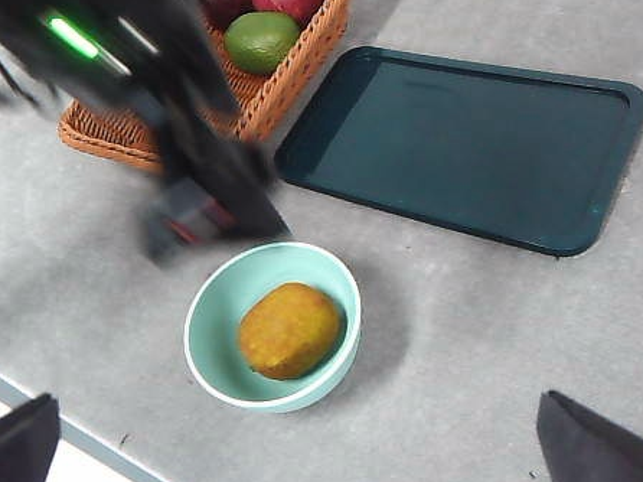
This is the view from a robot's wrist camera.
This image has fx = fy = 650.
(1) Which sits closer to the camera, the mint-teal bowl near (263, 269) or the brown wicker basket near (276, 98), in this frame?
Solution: the mint-teal bowl
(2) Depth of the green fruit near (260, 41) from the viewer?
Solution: approx. 58.2 centimetres
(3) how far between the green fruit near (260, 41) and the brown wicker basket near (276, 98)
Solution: approx. 6.8 centimetres
